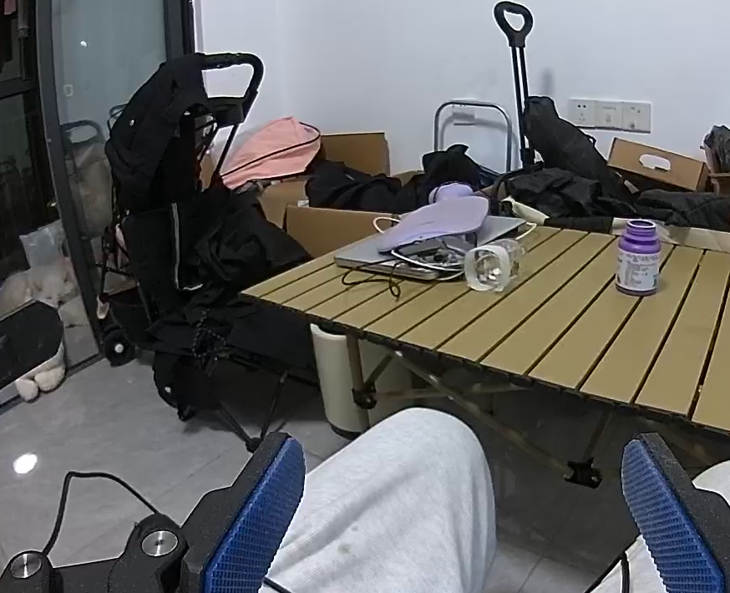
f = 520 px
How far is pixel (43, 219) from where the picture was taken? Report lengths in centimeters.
about 293.8 cm

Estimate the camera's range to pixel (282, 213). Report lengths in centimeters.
about 150.4 cm

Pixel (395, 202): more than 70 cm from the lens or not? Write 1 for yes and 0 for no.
1

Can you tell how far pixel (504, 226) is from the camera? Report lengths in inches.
about 36.9 in

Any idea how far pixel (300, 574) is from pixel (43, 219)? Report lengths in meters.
about 3.468 m

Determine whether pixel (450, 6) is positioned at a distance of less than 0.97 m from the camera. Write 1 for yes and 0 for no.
0

